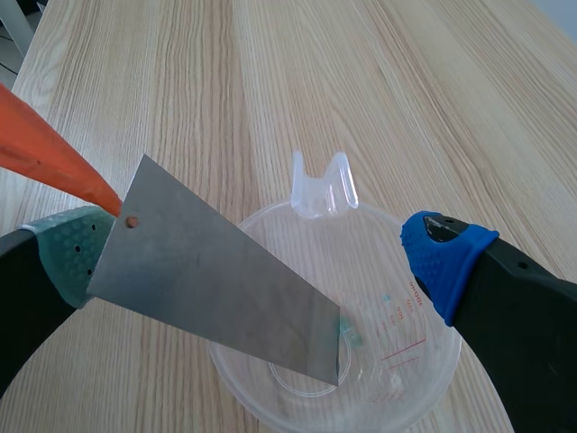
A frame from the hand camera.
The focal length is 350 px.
- Depth check: is point <495, 19> in front of point <309, 60> from the camera's point of view?
= no
- Point <508, 322> — depth? Report lengths in millimetres. No need to be exact. Just the number.
= 76
- What's the distance from my viewpoint to point <518, 132>? Report lengths in millimetres. No need to be exact. Just the number.
= 322
- Looking at this photo, what's the depth of point <212, 152>? Report lengths in millimetres. No need to be exact. Just the number.
= 285
